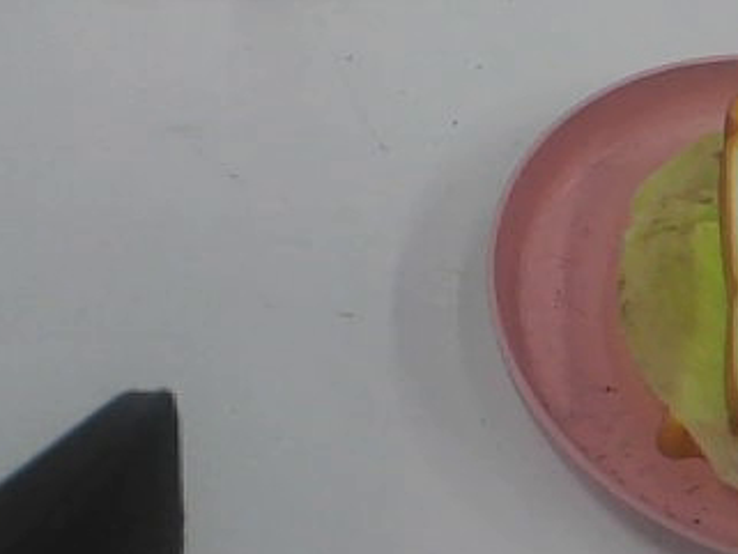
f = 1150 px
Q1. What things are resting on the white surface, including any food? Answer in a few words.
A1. a pink plate, bread, green leaf

Q2. Report the depth value at the spot at (x=543, y=380). Use cm.
A2. 39.6 centimeters.

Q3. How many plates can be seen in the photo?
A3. one plate

Q4. Tell me the distance from the viewpoint to the spot at (x=348, y=228). Use cm.
A4. 44.6 centimeters.

Q5. Depth reading at the round pink plate @ (x=562, y=263)? Use cm.
A5. 42.1 centimeters.

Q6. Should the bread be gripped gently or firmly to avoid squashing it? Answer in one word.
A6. gently

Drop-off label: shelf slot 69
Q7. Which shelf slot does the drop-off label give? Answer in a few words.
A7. slot 69

